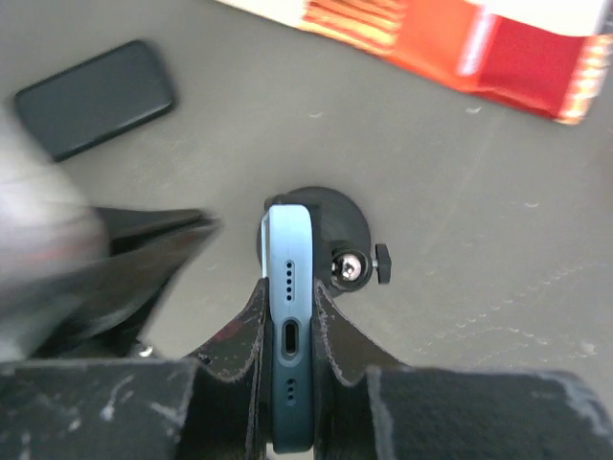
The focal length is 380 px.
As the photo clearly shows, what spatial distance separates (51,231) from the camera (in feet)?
0.337

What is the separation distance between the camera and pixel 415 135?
0.378 metres

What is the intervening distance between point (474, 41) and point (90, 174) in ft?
1.325

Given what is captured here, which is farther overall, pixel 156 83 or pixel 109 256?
pixel 156 83

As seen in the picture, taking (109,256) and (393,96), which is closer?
(109,256)

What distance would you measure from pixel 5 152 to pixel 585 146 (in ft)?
1.928

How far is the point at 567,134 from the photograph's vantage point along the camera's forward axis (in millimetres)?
383

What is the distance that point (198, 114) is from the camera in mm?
371

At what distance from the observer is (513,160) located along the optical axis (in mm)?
382

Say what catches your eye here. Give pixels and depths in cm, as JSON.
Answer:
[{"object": "blue case", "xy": [289, 278], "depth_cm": 10.0}, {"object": "black round phone stand", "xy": [335, 216], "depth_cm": 36.1}]

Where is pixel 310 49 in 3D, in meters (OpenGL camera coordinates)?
(0.004, 0.183, -0.372)

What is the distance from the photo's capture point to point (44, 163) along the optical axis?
1.207ft

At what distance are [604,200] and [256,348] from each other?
447 mm

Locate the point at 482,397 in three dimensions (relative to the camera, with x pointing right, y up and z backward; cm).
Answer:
(1.5, -1.4, -3.3)

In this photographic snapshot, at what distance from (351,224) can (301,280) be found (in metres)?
0.263

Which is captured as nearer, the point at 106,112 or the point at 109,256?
the point at 109,256

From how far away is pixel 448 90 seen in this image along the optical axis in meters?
0.378

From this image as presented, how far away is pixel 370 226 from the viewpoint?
38.0cm
